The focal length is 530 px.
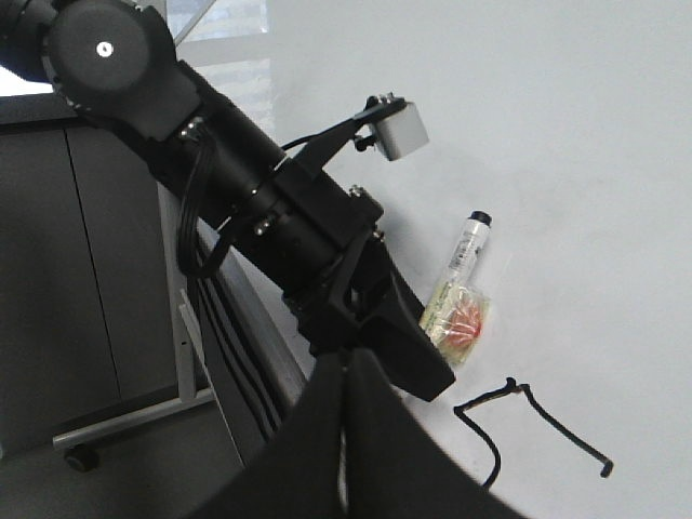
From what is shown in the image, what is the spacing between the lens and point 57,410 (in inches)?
46.67

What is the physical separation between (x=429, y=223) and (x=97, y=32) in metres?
0.232

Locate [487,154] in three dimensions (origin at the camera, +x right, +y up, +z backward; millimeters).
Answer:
(95, 65, -367)

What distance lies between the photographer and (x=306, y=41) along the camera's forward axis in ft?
1.846

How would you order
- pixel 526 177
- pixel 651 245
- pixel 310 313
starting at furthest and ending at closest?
pixel 526 177
pixel 651 245
pixel 310 313

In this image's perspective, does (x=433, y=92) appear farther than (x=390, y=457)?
Yes

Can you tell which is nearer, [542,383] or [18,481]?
[542,383]

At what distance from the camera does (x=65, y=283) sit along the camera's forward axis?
1009mm

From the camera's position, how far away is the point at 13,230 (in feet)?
2.966

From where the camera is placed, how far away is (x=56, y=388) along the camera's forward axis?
1.149m

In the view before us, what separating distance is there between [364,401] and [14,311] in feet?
3.648

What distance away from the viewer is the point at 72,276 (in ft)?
3.301

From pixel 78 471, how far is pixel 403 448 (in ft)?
4.648

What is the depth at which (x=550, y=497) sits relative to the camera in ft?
0.870

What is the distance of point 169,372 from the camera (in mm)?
1259

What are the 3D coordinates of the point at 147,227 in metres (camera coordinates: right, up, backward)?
(-0.386, 0.039, -1.012)

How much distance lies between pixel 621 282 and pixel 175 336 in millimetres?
1062

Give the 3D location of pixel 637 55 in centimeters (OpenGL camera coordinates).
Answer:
(17.4, 11.7, -32.4)

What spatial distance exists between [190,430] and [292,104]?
1.054 meters

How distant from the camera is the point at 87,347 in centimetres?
112.2

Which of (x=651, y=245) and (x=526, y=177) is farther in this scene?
(x=526, y=177)

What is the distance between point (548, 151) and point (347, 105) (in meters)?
0.204

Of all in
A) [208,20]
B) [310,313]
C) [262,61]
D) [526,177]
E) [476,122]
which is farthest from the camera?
[208,20]
